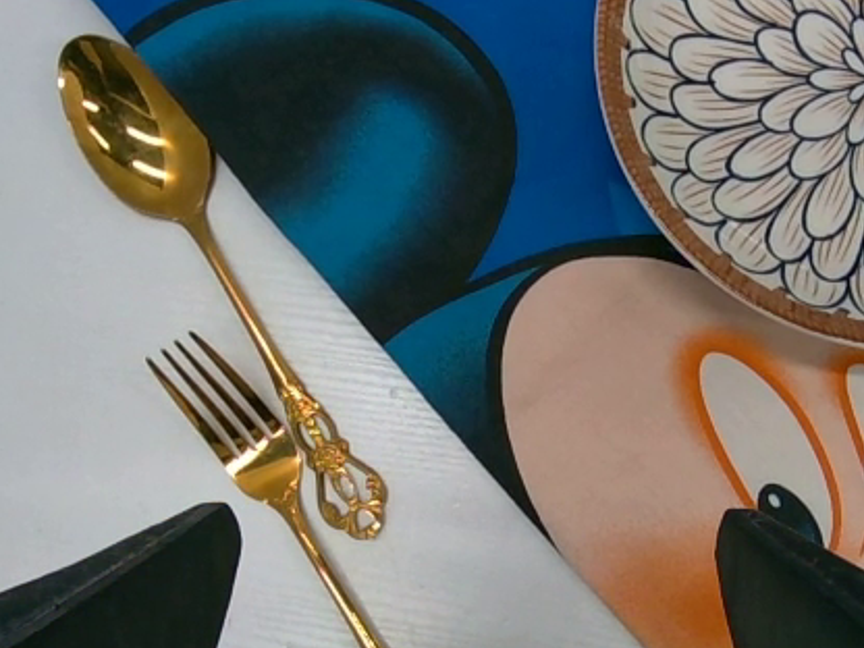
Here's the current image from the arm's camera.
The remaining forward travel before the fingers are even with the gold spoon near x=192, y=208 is 17.2 cm.
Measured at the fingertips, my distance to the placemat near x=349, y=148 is 20.1 cm.
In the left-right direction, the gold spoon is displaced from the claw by 11.2 cm left.
